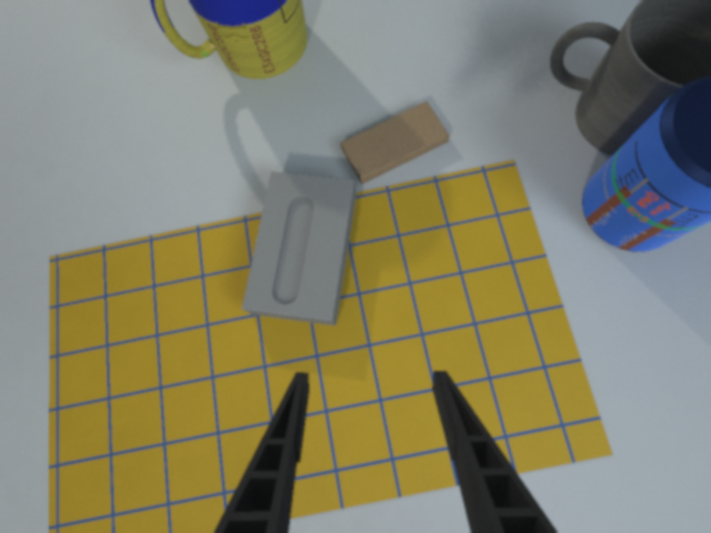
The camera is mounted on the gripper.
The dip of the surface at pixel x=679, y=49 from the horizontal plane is 89 degrees.
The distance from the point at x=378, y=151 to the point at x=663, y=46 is 232 mm.
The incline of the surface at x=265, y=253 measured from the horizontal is 0 degrees.
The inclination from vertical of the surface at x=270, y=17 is 2 degrees.
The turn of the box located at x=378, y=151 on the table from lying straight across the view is 27 degrees.
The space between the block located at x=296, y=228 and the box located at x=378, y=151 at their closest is 8 mm.
